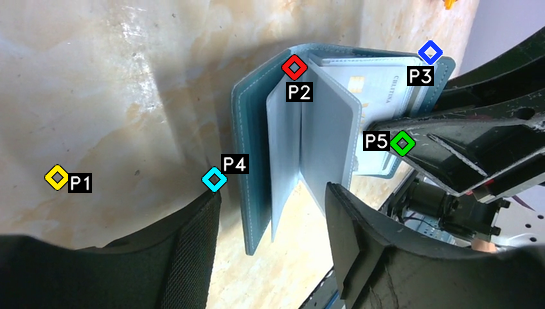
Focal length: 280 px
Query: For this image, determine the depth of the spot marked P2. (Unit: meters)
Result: 0.143 meters.
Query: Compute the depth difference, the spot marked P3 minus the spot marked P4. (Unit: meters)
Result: 0.246 meters.
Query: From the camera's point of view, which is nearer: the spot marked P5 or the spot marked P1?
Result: The spot marked P1.
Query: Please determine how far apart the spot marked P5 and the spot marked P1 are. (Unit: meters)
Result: 0.179 meters.
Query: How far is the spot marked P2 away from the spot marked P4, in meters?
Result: 0.073 meters.
